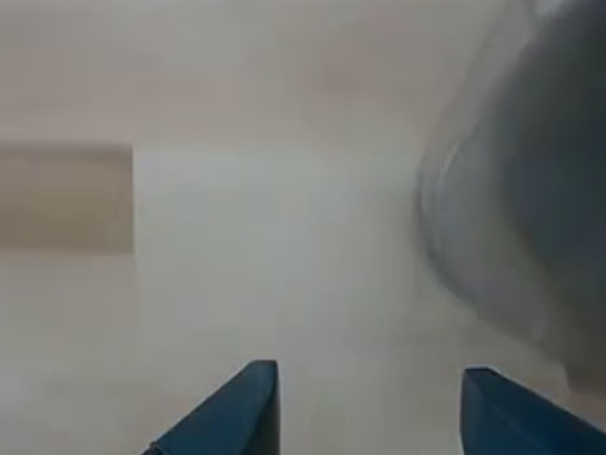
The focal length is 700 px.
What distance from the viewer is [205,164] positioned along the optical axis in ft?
0.492

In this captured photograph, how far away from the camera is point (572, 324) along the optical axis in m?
0.161

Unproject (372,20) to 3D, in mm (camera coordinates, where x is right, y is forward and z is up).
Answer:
(16, 169, 49)

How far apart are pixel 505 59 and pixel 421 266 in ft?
0.193

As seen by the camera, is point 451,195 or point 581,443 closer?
point 581,443

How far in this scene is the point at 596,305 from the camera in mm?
164

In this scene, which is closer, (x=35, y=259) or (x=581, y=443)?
(x=581, y=443)

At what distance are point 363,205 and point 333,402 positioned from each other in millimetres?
44

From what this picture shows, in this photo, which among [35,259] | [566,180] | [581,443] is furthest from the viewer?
[566,180]

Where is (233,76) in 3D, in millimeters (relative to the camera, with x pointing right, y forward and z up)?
(-15, 157, 33)

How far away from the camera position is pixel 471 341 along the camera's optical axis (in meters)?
0.154

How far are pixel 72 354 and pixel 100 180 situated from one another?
0.036 metres

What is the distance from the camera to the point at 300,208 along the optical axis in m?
0.153

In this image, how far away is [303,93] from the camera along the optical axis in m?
0.160

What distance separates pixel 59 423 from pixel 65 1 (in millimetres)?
88

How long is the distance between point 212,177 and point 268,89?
25 mm

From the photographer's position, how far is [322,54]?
16.3 cm

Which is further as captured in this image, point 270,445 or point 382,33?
point 382,33

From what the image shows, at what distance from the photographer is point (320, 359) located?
0.476 feet

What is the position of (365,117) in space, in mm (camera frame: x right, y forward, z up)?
(14, 162, 25)

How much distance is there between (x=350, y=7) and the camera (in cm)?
16.8

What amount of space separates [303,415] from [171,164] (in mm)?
59

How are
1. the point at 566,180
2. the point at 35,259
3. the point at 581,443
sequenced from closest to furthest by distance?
the point at 581,443 < the point at 35,259 < the point at 566,180
